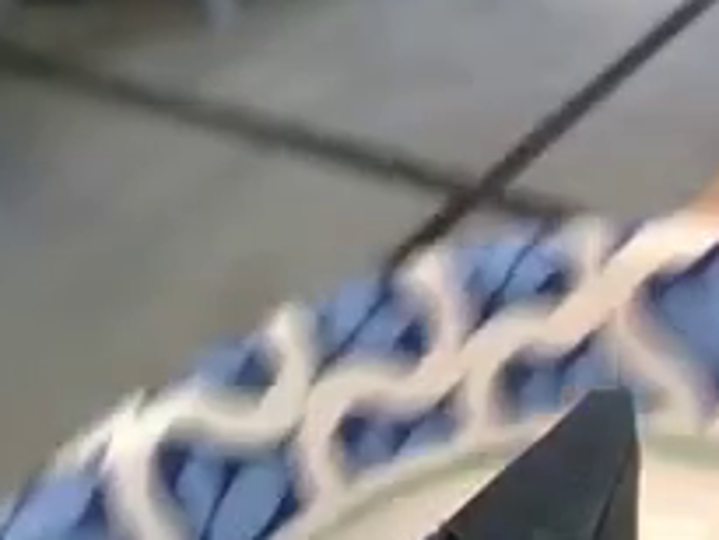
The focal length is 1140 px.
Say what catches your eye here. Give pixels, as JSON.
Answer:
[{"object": "white bowl", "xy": [548, 390]}]

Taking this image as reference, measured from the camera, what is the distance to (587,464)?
8.6cm

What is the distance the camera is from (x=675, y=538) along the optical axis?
0.638 feet

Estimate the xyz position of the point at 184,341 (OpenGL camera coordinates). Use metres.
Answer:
(-0.275, -0.117, -1.988)

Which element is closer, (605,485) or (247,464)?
(605,485)

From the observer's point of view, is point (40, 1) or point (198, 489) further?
point (40, 1)

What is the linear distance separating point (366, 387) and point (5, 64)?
3263mm

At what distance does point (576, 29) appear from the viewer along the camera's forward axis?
2429mm

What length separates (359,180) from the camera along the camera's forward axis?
2215 mm

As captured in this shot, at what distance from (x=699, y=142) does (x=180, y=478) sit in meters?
1.869

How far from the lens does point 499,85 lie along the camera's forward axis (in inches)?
92.54

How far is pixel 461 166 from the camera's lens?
2141 mm

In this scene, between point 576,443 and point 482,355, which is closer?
point 576,443

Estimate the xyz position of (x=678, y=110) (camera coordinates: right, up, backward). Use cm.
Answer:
(59.3, 30.0, -205.8)

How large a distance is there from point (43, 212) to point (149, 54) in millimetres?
690

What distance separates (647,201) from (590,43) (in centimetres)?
62.4

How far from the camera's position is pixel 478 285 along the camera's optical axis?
0.682 ft

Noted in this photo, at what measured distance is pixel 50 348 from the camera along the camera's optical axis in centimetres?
210.5
